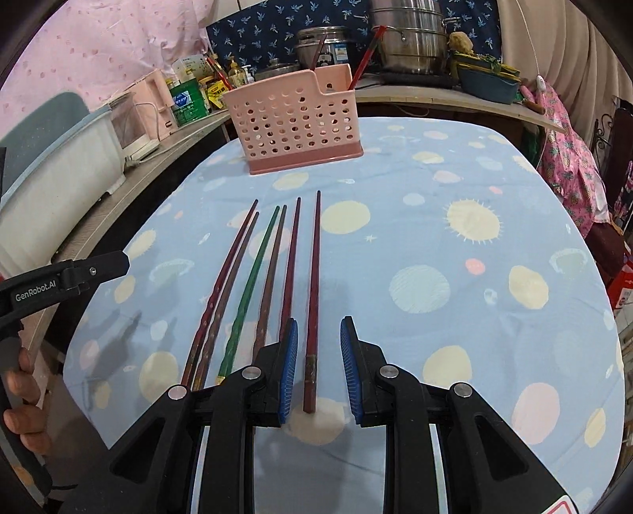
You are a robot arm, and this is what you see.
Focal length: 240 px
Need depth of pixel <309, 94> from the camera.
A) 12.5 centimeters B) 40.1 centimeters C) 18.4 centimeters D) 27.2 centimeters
D)
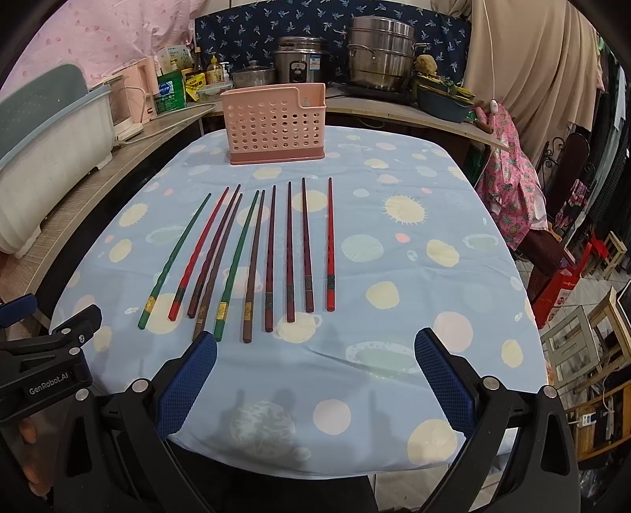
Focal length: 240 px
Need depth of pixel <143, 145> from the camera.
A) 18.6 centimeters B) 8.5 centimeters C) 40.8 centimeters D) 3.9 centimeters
C)
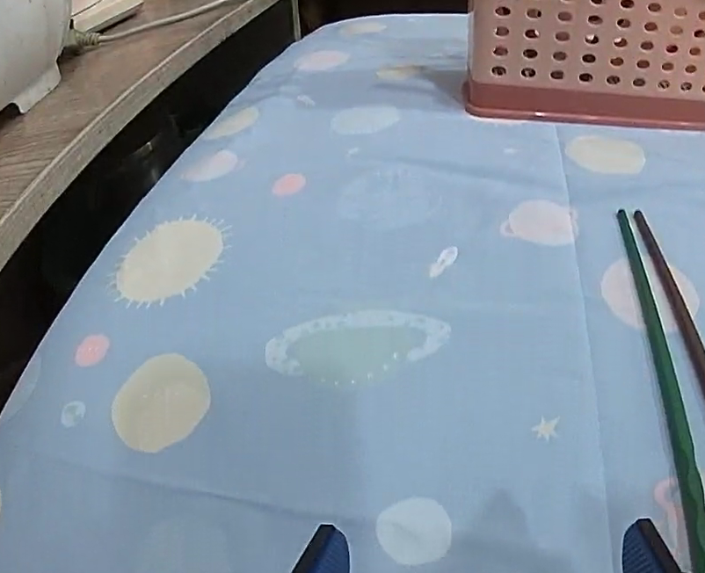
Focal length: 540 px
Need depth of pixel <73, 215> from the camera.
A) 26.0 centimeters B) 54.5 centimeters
B)
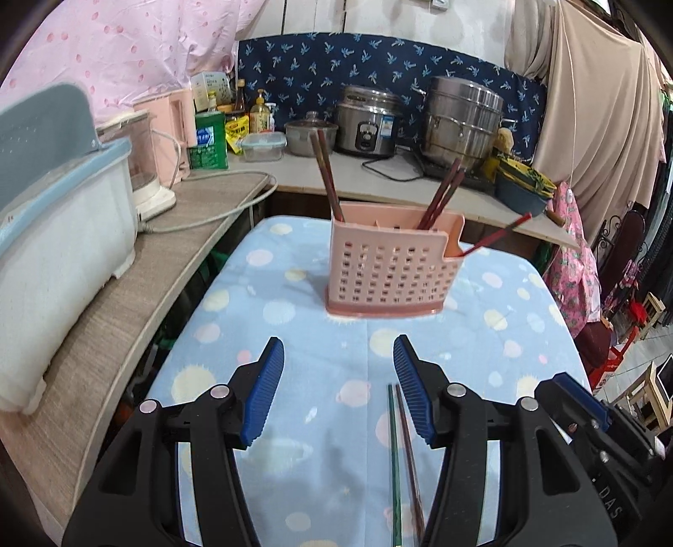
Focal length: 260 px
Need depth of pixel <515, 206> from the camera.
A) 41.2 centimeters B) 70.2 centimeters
B)
